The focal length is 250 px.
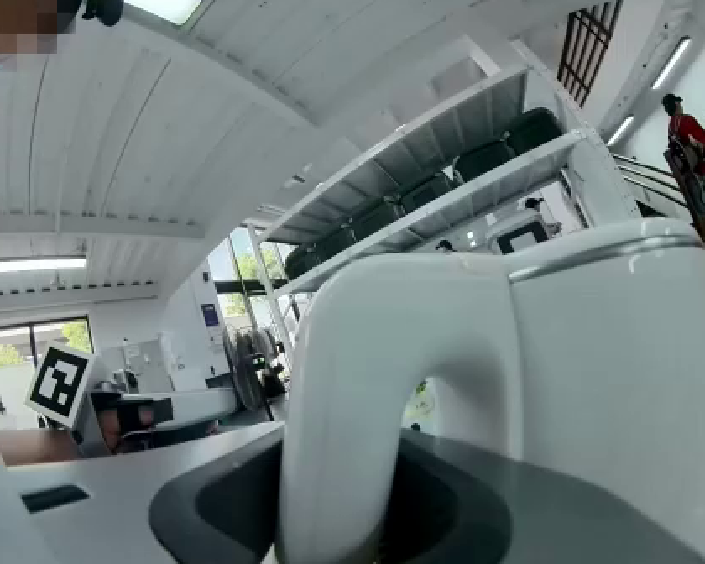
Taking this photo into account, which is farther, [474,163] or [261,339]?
[261,339]

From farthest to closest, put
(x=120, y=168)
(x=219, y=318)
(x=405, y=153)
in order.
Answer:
(x=219, y=318), (x=120, y=168), (x=405, y=153)

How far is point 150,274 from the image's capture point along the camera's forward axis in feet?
11.36

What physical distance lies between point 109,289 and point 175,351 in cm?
150.3

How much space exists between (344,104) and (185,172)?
1595mm

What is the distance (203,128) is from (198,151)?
274 mm

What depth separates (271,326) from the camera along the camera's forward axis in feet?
18.45

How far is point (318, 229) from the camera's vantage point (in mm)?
2008

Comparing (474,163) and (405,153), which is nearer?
(474,163)

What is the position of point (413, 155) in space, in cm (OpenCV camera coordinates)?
(37.9, -78.1, 146.4)

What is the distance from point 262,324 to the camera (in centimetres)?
559.0

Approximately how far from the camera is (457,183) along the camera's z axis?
4.013 ft

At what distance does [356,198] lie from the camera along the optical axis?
69.12 inches

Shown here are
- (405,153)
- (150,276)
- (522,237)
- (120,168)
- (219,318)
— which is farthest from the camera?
(219,318)

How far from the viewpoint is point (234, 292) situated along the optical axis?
537.9 cm

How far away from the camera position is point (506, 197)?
4.686 ft

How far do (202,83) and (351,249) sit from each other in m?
1.60

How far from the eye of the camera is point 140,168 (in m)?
1.73

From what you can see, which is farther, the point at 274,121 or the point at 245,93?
the point at 274,121

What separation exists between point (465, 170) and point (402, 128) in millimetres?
385

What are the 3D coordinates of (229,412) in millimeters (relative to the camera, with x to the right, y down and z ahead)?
(-115, 121, 204)

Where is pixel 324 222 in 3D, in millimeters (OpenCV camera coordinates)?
(-213, -467, 1942)

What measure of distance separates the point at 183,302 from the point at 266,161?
334.0cm
